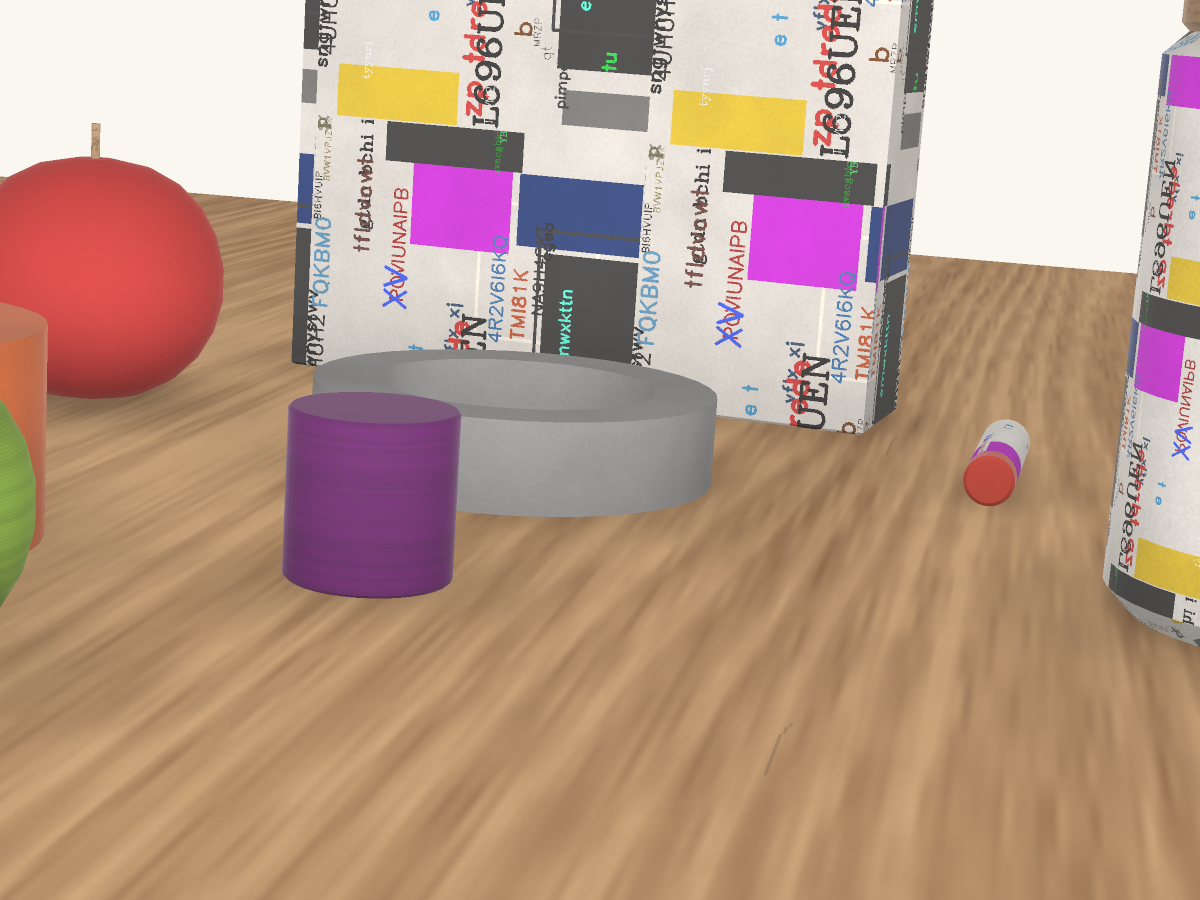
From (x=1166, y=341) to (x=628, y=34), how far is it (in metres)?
0.269

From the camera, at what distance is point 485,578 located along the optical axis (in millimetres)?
493

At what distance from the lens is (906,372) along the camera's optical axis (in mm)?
819

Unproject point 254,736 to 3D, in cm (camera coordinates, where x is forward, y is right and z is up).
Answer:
(38.1, -5.9, -4.9)

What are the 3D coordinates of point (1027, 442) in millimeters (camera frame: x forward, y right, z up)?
(647, 124, 2)

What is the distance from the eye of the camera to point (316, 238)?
74.0 centimetres

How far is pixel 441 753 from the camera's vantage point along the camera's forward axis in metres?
0.379

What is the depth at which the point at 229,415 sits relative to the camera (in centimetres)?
65.6

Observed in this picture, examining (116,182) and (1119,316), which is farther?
(1119,316)

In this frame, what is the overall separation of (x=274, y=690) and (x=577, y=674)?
5.9 centimetres

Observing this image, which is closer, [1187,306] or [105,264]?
[1187,306]

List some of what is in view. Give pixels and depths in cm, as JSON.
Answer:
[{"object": "cylinder", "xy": [370, 494], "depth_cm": 46.6}]

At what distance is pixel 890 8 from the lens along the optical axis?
66.5cm

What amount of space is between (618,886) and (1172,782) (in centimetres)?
11.5

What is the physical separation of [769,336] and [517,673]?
0.945 ft

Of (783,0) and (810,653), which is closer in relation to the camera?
(810,653)

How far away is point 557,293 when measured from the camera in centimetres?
71.5

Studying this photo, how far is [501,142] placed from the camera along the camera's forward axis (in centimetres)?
71.3
